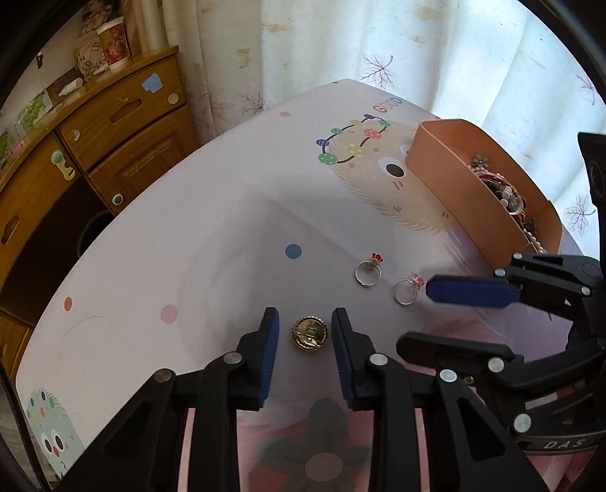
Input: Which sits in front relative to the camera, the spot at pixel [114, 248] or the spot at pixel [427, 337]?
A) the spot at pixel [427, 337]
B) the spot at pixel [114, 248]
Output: A
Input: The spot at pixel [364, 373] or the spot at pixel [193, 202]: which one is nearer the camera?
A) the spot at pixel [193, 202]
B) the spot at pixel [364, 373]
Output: B
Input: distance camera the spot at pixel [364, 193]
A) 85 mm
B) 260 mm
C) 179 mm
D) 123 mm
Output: C
